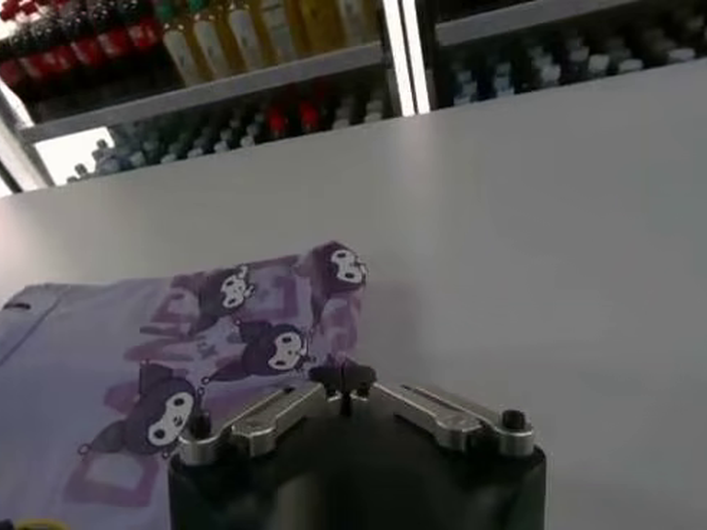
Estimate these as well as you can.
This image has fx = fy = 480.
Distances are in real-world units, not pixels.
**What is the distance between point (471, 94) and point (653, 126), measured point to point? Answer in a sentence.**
The direct distance between point (471, 94) and point (653, 126) works out to 27.3 inches.

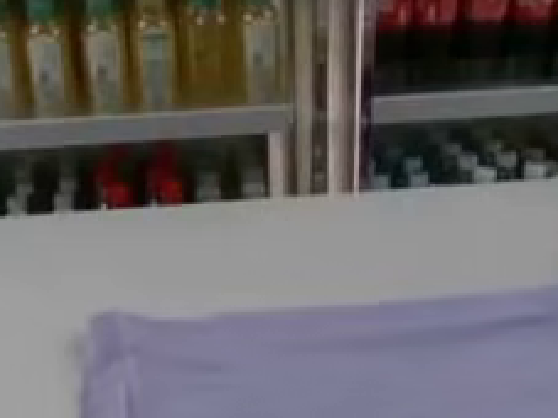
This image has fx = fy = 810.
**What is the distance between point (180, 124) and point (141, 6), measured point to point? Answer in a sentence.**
The direct distance between point (180, 124) and point (141, 6) works out to 6.5 inches.

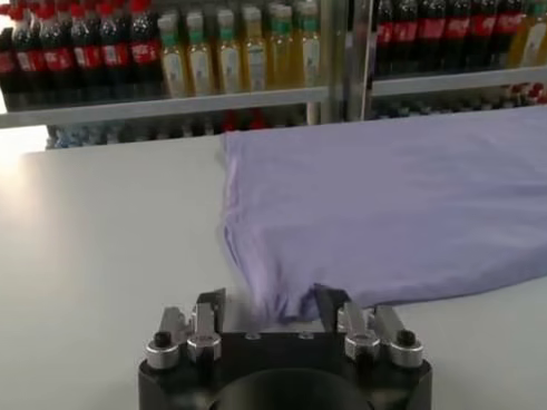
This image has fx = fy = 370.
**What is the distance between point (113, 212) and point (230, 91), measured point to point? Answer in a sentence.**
The direct distance between point (113, 212) and point (230, 91) works out to 28.4 inches.

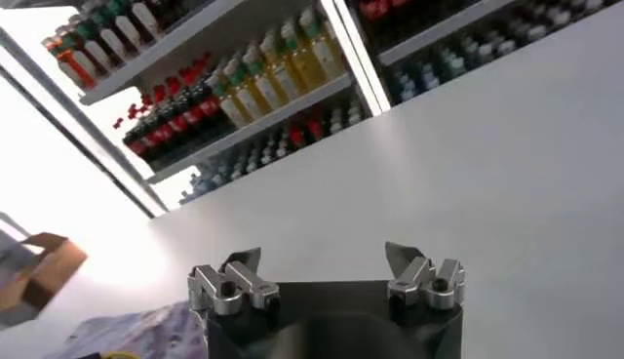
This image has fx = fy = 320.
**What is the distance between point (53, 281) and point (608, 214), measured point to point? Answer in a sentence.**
The direct distance between point (53, 281) and point (608, 214) works out to 112.3 inches.

